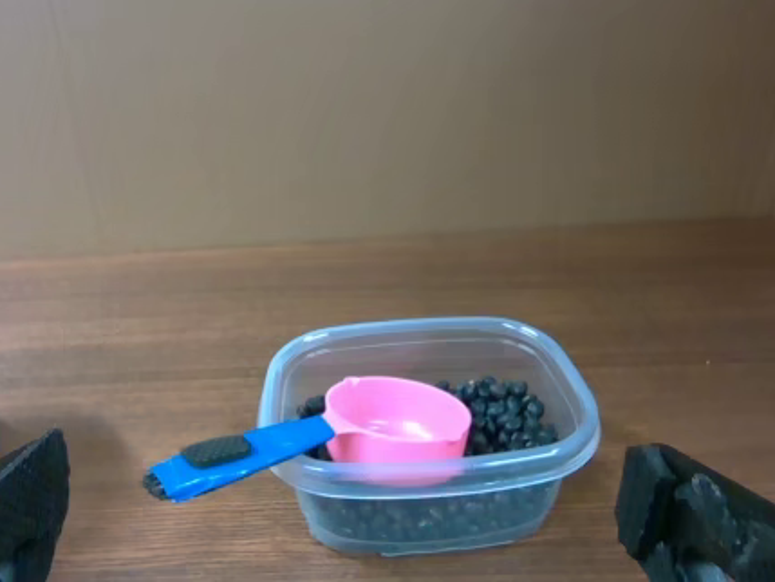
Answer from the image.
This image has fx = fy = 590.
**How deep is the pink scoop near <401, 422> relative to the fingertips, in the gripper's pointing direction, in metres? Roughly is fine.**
Looks like 0.18m.

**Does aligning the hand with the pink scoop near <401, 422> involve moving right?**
Yes.

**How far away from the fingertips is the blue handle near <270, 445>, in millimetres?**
It measures 159mm.

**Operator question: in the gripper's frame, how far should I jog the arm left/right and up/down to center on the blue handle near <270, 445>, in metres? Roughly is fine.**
The gripper should go 0.04m left and 0.10m down.

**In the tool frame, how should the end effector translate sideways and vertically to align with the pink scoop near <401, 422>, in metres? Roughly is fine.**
Go 0.02m right and 0.14m down.

